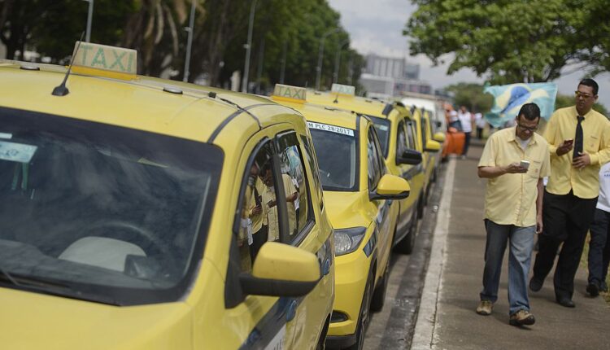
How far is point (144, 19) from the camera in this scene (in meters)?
46.1

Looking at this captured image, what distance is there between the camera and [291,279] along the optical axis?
3.29m

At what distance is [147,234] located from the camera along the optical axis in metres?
3.37

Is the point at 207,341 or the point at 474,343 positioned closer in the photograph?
the point at 207,341

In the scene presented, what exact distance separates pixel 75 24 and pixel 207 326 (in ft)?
167

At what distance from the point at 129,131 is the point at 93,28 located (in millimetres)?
54067

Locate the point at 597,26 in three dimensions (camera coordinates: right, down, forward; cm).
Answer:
(964, -489, 3438)

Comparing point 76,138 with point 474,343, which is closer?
point 76,138

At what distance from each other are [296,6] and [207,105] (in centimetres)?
7502

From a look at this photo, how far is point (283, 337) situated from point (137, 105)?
39.7 inches

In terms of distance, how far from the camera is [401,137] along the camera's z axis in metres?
11.9

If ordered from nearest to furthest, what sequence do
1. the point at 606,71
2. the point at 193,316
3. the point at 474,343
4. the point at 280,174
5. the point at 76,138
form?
the point at 193,316, the point at 76,138, the point at 280,174, the point at 474,343, the point at 606,71

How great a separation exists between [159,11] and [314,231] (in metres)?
42.4

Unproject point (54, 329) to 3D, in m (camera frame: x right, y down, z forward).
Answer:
(-0.67, 0.41, 2.77)

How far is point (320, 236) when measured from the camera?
5.00m

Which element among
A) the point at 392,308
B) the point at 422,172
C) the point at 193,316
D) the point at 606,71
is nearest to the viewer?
the point at 193,316

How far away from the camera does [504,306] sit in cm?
941

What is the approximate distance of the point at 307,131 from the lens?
17.8 ft

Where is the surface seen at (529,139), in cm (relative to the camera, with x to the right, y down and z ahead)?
(182, -29, 847)

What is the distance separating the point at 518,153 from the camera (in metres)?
8.47

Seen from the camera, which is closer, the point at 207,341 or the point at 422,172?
the point at 207,341

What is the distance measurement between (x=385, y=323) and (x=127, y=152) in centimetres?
545

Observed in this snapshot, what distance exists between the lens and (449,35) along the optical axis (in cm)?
4872
